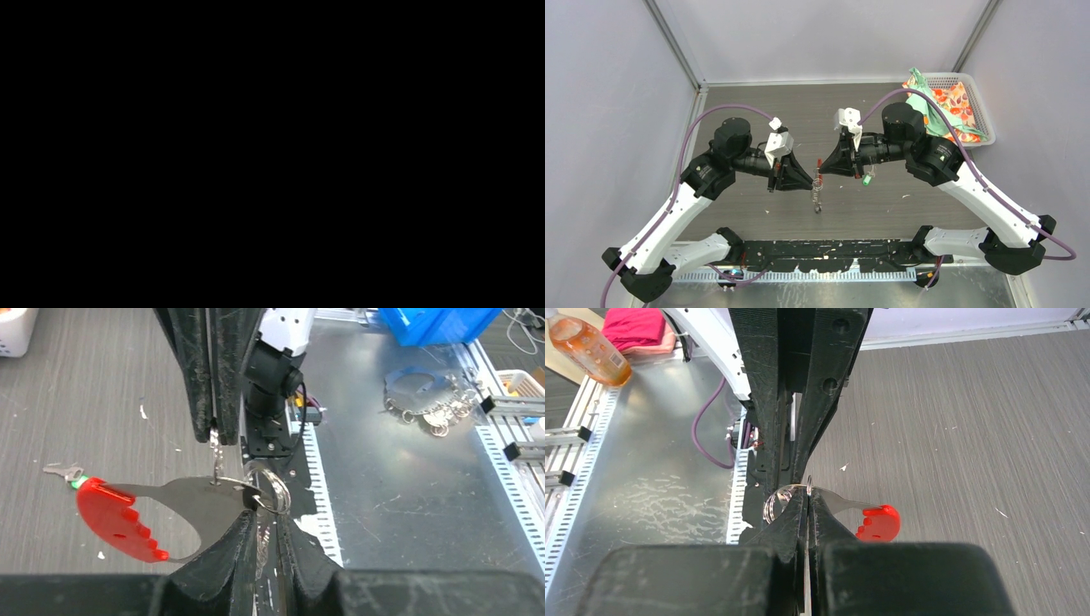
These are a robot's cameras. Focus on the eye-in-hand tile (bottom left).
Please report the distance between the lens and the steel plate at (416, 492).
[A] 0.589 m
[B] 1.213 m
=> [A]
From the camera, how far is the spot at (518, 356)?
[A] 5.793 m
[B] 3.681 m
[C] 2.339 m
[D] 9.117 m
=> [C]
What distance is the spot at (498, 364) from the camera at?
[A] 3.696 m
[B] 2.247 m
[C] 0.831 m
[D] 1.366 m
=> [B]
